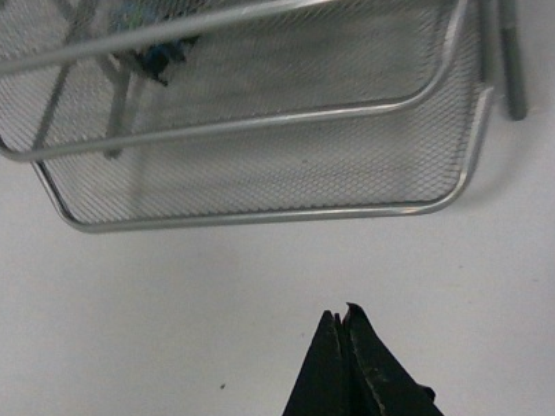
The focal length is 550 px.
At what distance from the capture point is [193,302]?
1.086 ft

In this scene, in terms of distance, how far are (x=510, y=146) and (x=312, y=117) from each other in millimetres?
132

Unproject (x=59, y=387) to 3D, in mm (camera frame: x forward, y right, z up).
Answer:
(342, -136, -113)

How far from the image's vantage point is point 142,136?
26.0 cm

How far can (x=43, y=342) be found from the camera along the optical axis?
0.363 m

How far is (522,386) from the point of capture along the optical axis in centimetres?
24.4

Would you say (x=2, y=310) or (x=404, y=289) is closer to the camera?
(x=404, y=289)

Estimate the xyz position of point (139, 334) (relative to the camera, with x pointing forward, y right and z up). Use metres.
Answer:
(0.336, -0.085, -0.078)

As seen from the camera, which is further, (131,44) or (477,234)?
(477,234)

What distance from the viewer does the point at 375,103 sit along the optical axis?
21.4cm

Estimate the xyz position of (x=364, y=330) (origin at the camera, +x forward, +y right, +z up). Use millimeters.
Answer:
(90, 14, -20)

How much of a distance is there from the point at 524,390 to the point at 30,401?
289 millimetres

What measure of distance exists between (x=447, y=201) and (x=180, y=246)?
0.577ft

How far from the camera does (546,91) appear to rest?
0.300 m

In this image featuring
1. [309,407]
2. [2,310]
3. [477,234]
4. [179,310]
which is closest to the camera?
[309,407]

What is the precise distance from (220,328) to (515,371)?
156 mm

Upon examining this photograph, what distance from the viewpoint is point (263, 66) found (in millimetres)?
390

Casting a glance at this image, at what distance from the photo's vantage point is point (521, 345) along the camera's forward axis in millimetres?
252

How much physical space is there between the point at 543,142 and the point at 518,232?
5.4cm

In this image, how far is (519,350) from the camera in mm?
251

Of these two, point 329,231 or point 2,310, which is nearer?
point 329,231

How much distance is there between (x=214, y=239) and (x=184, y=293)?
1.49 inches

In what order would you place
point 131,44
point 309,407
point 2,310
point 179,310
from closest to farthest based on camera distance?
point 309,407 → point 131,44 → point 179,310 → point 2,310
